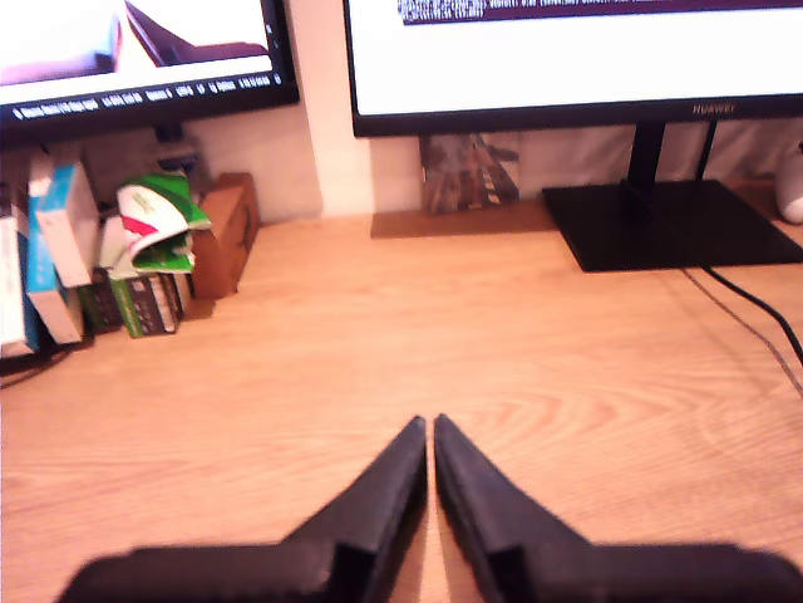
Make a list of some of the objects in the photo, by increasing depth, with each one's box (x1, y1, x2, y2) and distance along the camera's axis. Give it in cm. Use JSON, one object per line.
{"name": "book", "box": [36, 162, 99, 288], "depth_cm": 35.9}
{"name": "book", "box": [0, 185, 39, 358], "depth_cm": 36.1}
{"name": "book", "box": [26, 196, 84, 344], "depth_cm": 37.3}
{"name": "black computer monitor", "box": [0, 0, 299, 147], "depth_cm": 40.2}
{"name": "book", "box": [77, 266, 123, 334], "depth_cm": 40.7}
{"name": "black computer monitor", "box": [344, 0, 803, 270], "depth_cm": 42.7}
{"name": "brown box", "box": [192, 173, 260, 299], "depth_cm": 43.6}
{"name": "book", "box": [172, 274, 193, 319], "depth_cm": 44.2}

